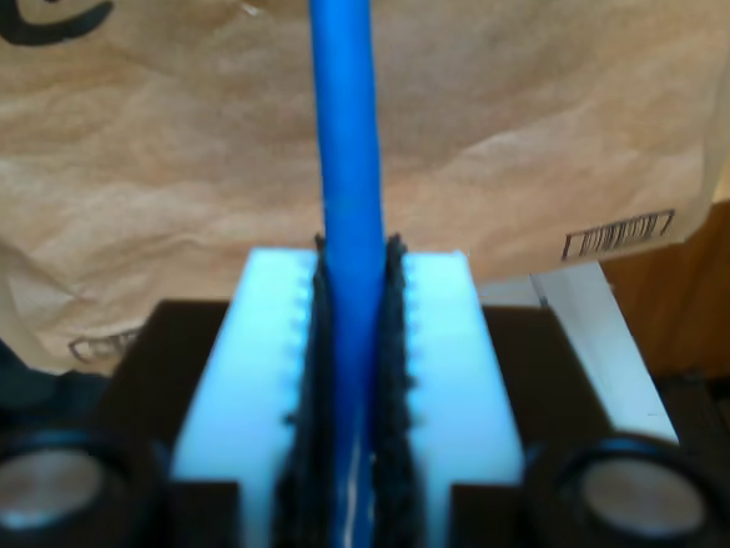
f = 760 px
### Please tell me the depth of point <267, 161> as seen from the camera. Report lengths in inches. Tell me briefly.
In camera coordinates, point <267, 161> has a depth of 18.5 inches.

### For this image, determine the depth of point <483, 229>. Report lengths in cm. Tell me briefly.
The range from the camera to point <483, 229> is 52.0 centimetres.

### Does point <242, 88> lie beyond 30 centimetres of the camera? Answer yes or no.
yes

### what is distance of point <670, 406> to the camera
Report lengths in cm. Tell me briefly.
Measured from the camera, point <670, 406> is 341.9 centimetres away.

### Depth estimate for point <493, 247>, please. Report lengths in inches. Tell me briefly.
The distance from the camera to point <493, 247> is 20.9 inches.

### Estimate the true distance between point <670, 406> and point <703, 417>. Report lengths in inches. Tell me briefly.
In the real scene, point <670, 406> and point <703, 417> are separated by 5.6 inches, point to point.

